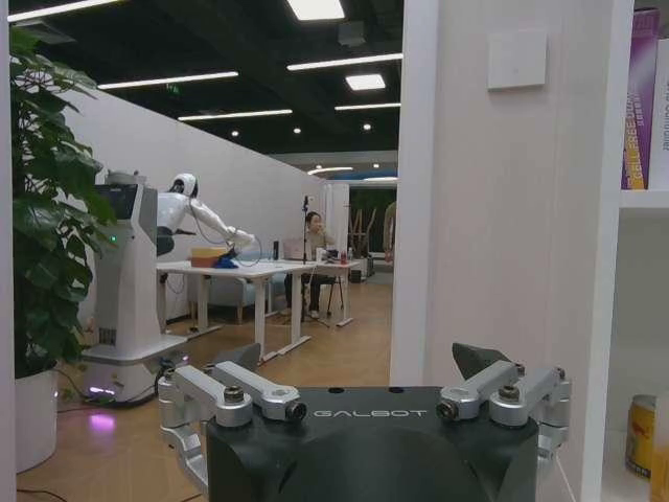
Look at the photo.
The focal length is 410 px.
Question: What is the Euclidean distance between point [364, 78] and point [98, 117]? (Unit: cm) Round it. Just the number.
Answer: 435

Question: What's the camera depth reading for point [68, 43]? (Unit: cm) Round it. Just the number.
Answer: 630

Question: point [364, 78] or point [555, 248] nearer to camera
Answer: point [555, 248]

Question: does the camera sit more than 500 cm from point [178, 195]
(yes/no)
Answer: no

